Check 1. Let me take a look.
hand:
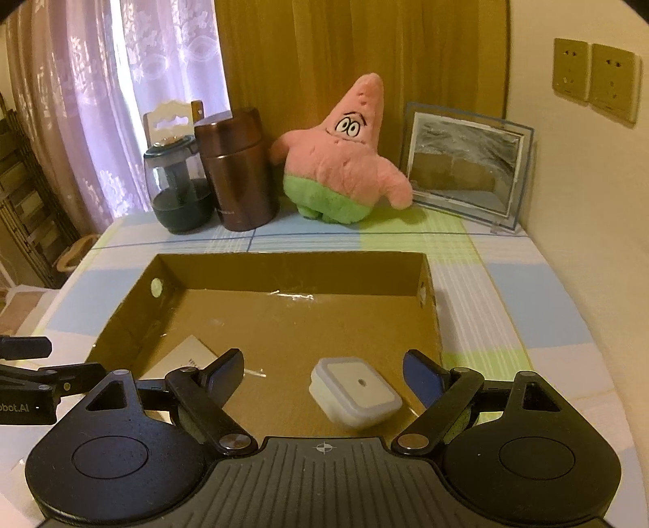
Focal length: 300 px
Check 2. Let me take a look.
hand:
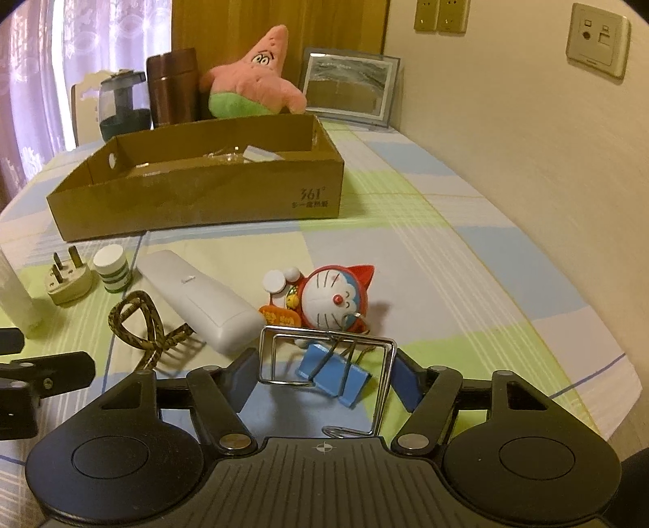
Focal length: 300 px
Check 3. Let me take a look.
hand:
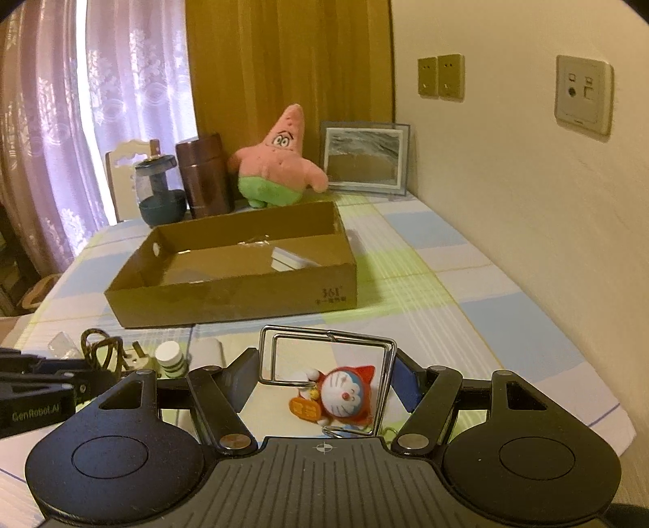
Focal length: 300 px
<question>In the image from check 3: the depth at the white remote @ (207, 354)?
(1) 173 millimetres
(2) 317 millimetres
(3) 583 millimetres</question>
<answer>2</answer>
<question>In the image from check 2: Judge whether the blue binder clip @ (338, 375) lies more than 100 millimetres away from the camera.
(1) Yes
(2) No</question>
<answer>1</answer>
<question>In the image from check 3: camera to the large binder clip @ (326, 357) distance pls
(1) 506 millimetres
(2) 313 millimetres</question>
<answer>2</answer>
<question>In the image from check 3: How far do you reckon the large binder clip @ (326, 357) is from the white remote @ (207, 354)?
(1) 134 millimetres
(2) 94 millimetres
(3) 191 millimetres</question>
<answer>1</answer>
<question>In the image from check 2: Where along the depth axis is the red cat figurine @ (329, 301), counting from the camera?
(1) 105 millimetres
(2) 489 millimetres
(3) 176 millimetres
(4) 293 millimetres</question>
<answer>3</answer>
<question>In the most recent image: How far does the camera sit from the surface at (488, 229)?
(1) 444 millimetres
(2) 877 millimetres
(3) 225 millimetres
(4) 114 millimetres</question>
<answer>1</answer>
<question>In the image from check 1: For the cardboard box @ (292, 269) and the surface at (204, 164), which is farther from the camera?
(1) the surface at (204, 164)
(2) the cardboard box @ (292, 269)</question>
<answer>1</answer>
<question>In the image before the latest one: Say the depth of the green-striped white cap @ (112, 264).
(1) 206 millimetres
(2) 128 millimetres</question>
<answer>1</answer>
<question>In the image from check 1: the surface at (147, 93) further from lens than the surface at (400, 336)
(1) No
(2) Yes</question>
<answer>2</answer>
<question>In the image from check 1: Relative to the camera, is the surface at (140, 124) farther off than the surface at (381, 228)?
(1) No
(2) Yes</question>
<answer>2</answer>
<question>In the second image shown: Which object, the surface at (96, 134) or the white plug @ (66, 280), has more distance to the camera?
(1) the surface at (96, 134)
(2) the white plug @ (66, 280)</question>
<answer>1</answer>
